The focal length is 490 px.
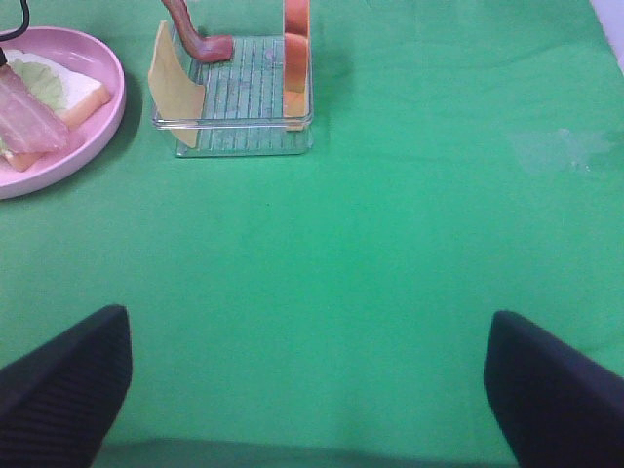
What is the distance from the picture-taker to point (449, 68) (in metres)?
0.49

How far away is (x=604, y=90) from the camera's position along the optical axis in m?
0.47

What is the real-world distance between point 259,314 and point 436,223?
0.15m

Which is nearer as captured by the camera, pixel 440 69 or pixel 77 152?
pixel 77 152

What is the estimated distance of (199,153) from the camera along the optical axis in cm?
42.6

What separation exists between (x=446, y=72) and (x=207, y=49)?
239 mm

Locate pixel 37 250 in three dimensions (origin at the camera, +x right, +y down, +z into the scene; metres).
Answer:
(-0.210, 0.025, 0.376)

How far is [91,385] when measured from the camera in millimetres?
99

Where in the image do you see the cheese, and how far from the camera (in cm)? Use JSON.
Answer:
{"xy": [174, 88], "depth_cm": 42.2}

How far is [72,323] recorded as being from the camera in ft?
1.13

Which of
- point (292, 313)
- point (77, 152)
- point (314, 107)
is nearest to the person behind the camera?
point (292, 313)

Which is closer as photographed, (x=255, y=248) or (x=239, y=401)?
(x=239, y=401)

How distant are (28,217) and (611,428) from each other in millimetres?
418

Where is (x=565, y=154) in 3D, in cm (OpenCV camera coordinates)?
(21.8, -5.4, 42.4)

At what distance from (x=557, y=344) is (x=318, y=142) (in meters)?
0.35

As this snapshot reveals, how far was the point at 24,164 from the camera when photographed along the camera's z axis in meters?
0.41

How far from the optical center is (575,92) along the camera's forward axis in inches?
18.43

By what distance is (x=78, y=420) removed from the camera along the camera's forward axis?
9.5 cm
